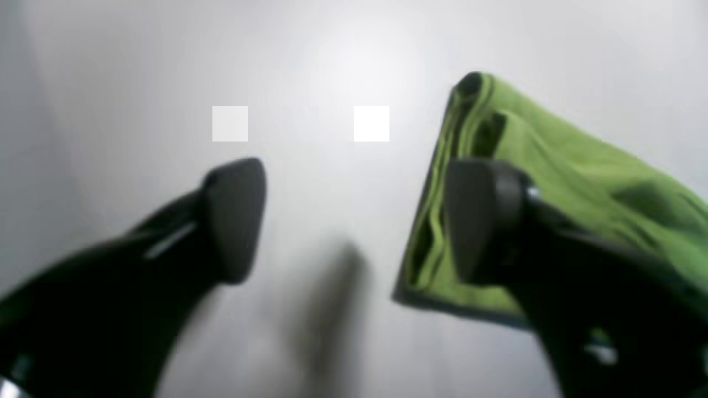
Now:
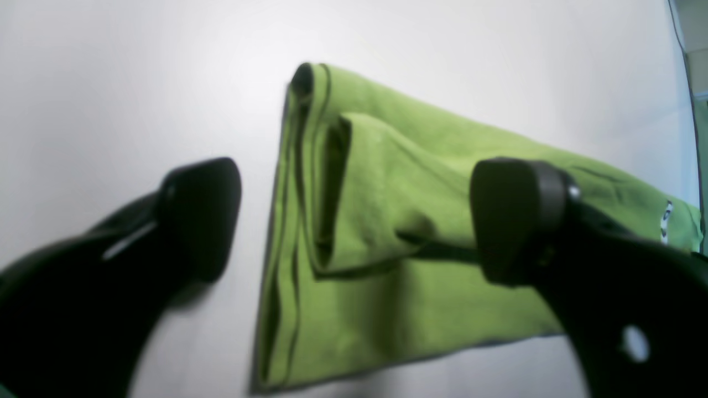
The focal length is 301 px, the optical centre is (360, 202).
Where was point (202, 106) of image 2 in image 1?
[388, 104]
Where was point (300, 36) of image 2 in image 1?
[450, 65]
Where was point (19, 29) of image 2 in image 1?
[307, 50]
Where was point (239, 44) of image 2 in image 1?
[414, 67]
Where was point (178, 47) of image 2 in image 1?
[381, 67]
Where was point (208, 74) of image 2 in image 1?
[394, 85]
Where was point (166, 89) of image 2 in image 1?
[371, 91]
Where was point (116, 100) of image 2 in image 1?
[346, 95]
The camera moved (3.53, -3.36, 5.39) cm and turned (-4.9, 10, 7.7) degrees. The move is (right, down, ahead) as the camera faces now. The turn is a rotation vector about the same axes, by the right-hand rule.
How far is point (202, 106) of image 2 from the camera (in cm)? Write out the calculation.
In image 1: (388, 104)
Lens distortion: small
Corrected for the turn = (388, 104) rotated by (4.9, -10, -7.7) degrees = (320, 75)
Parallax in x = 320 - 202 = 118 px
Pixels from centre = 320 - 360 = -40 px
Depth = (focal length × move right - pixels from centre × move ahead) / parallax = (301 × 3.53 - (-40) × 5.39) / 118 = (1062.53 - (-215.6)) / 118 = 1278.13 / 118 = 10.8 cm
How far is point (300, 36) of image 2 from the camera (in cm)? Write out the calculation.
In image 1: (450, 65)
Lens distortion: small
Corrected for the turn = (450, 65) rotated by (4.9, -10, -7.7) degrees = (377, 30)
Parallax in x = 377 - 300 = 77 px
Pixels from centre = 377 - 360 = 17 px
Depth = (focal length × move right - pixels from centre × move ahead) / parallax = (301 × 3.53 - 17 × 5.39) / 77 = (1062.53 - 91.63) / 77 = 970.9 / 77 = 12.6 cm
